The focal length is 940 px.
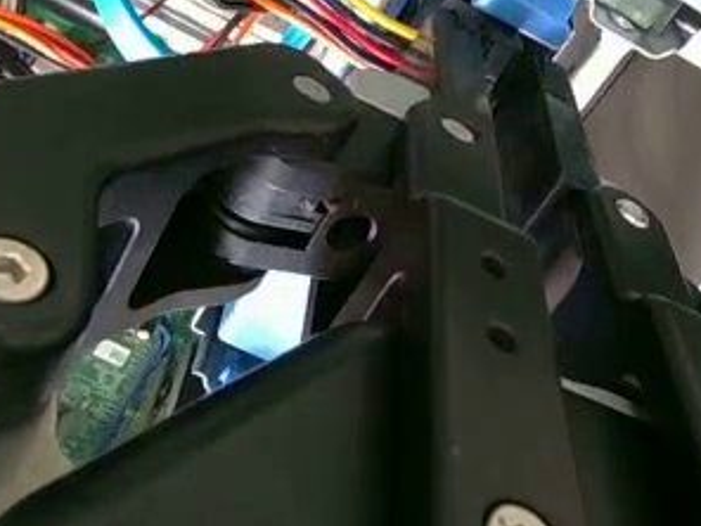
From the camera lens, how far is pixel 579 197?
0.403ft

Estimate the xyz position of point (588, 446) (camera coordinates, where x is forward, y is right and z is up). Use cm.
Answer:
(8.7, 2.2, -1.7)

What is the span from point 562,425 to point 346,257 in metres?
0.043

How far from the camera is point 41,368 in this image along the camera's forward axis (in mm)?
71

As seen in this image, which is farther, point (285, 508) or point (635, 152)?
point (635, 152)

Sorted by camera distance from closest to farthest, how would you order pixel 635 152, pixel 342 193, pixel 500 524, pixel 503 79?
pixel 500 524
pixel 342 193
pixel 503 79
pixel 635 152

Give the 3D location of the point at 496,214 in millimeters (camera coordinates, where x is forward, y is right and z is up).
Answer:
(106, 17, 6)

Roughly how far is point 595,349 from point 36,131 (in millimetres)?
64

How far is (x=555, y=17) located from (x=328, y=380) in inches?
3.43

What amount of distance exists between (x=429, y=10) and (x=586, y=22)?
0.089 ft

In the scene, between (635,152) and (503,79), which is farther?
(635,152)

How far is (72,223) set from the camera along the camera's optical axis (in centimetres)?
7.8

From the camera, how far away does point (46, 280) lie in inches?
2.89

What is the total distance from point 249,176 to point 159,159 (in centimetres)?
1.7

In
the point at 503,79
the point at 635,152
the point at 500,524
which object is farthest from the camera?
the point at 635,152

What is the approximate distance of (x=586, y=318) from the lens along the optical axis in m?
0.112

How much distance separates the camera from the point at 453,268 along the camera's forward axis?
0.293 feet

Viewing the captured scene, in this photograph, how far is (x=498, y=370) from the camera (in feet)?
0.264

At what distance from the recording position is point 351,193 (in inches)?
4.35

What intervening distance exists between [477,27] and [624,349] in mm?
67

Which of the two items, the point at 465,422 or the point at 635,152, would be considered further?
the point at 635,152

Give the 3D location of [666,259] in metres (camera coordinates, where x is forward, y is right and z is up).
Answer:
(0.117, 0.040, 0.000)

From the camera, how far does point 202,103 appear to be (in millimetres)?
99
